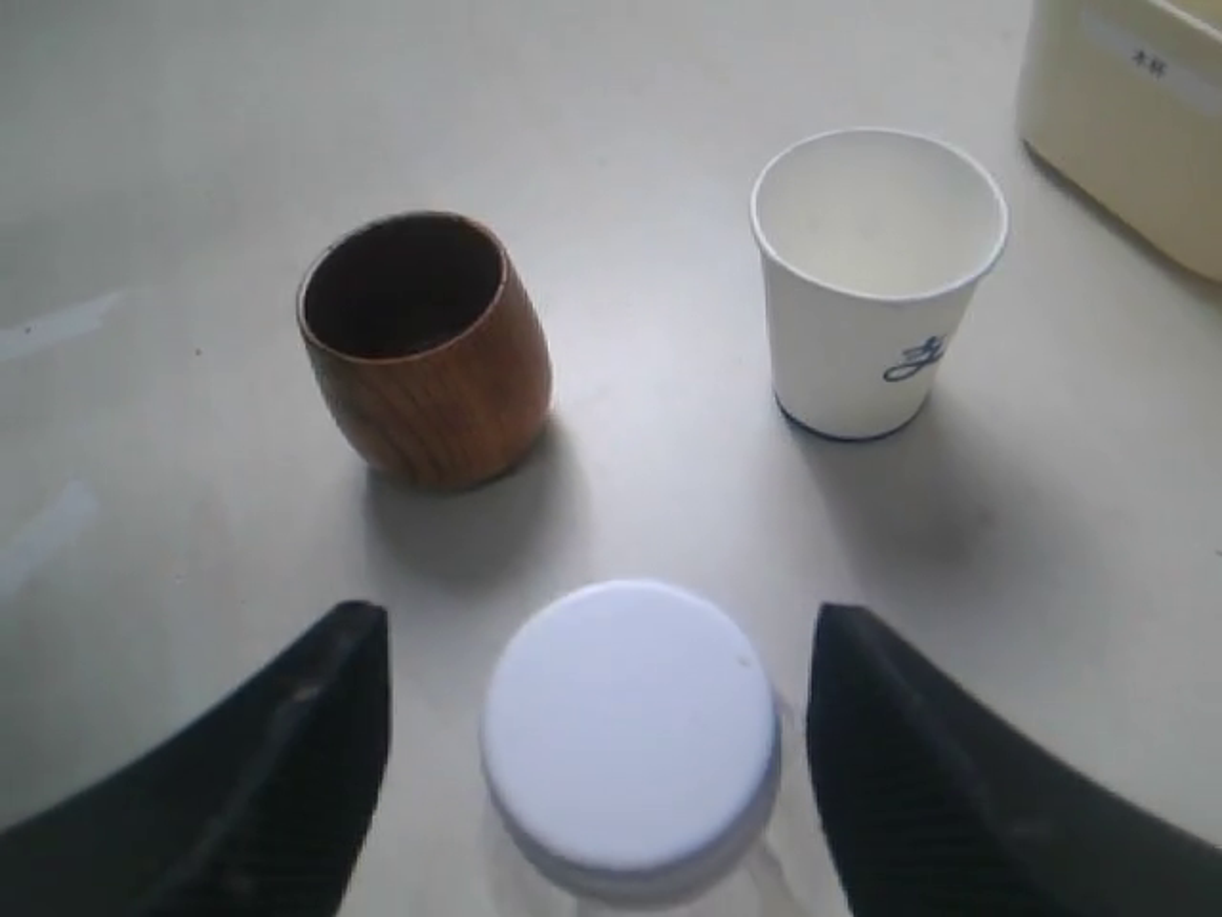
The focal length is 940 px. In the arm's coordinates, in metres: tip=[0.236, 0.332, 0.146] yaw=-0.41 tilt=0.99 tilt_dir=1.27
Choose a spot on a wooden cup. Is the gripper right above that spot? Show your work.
Wooden cup: pixel (422, 333)
Where the gripper would land: (691, 894)
Gap right in the picture ≈ -0.087 m
Gap up in the picture ≈ 0.181 m
Picture right, in the arm's axes = (cos(yaw), sin(yaw)) = (cos(-0.41), sin(-0.41)) = (0.917, -0.399)
Picture up, in the arm's axes = (-sin(yaw), cos(yaw)) = (0.399, 0.917)
Move = gap right · picture right + gap up · picture up = -0.087 · (0.917, -0.399) + 0.181 · (0.399, 0.917) = (-0.008, 0.201) m
Goal = tip + move = (0.236, 0.332) + (-0.008, 0.201) = (0.228, 0.533) m
Distance to move = √((-0.008)² + 0.201²) = 0.201 m
Lined up (within 0.02 m)? 0.201 ≥ 0.02, so no
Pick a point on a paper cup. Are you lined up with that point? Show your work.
Paper cup: pixel (881, 228)
Where the gripper would land: (691, 894)
Gap right in the picture ≈ 0.076 m
Gap up in the picture ≈ 0.197 m
Picture right, in the arm's axes = (cos(yaw), sin(yaw)) = (cos(-0.41), sin(-0.41)) = (0.917, -0.399)
Picture up, in the arm's axes = (-sin(yaw), cos(yaw)) = (0.399, 0.917)
Move = gap right · picture right + gap up · picture up = 0.076 · (0.917, -0.399) + 0.197 · (0.399, 0.917) = (0.148, 0.150) m
Goal = tip + move = (0.236, 0.332) + (0.148, 0.150) = (0.384, 0.482) m
Distance to move = √(0.148² + 0.150²) = 0.211 m
Lined up (within 0.02 m)? 0.211 ≥ 0.02, so no
